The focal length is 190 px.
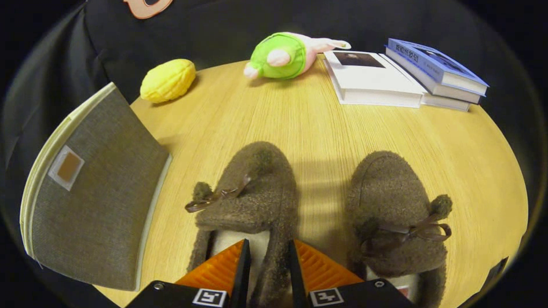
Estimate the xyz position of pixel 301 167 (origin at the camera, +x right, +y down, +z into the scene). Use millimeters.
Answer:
(34, 19, 229)

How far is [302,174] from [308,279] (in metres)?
0.152

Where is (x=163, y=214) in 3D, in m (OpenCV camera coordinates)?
(-0.152, 0.093, 0.215)

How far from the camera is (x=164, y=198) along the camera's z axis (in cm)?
23.5

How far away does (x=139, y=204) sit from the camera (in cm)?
20.1

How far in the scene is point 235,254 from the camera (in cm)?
11.1

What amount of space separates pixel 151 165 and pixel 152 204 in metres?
0.066

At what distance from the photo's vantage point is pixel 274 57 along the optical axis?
0.999ft

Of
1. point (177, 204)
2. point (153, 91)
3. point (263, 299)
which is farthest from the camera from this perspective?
point (153, 91)

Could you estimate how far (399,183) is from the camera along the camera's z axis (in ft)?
0.392

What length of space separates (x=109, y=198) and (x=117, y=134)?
0.300 feet

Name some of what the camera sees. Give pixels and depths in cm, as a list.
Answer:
- white book (369, 77): 30.2 cm
- yellow toy (168, 80): 41.1 cm
- round wooden table (322, 122): 28.2 cm

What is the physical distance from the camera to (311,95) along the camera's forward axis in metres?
0.344

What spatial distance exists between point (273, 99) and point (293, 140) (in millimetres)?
142

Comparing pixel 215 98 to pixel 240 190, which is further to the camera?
pixel 215 98

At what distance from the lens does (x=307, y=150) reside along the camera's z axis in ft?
0.812

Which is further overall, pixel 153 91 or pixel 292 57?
pixel 153 91

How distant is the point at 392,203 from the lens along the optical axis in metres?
0.110
